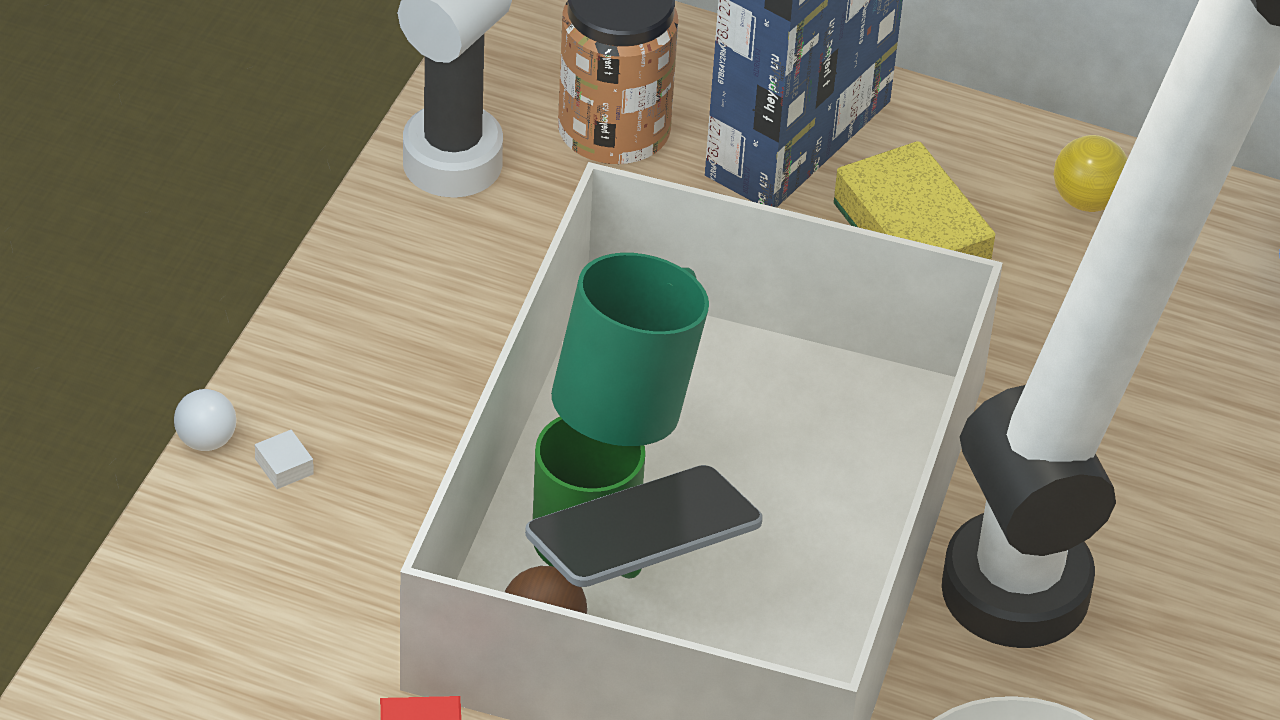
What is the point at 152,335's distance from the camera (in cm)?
382.6

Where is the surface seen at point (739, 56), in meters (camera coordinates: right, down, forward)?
(0.072, -0.219, 2.804)

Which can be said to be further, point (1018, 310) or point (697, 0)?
point (697, 0)

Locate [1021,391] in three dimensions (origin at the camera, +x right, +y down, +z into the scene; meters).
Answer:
(0.249, 0.021, 2.545)

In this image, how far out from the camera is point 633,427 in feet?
8.46

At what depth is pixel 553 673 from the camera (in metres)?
2.50

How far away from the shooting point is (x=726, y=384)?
2.76 m

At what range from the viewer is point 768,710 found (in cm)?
245.9

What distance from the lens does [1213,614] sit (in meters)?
2.63

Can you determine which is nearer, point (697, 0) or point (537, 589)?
point (537, 589)

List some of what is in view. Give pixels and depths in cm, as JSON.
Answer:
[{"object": "phone", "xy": [643, 525], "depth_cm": 254.2}]

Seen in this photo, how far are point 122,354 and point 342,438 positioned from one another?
3.736ft

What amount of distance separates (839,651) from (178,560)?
17.69 inches

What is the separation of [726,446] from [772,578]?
0.12 metres

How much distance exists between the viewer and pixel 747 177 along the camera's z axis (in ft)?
9.44

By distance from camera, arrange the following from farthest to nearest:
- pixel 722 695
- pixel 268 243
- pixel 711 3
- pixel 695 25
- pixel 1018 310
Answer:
pixel 268 243 > pixel 711 3 > pixel 695 25 > pixel 1018 310 > pixel 722 695

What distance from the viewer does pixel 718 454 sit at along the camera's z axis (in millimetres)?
2711

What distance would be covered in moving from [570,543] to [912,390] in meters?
0.35
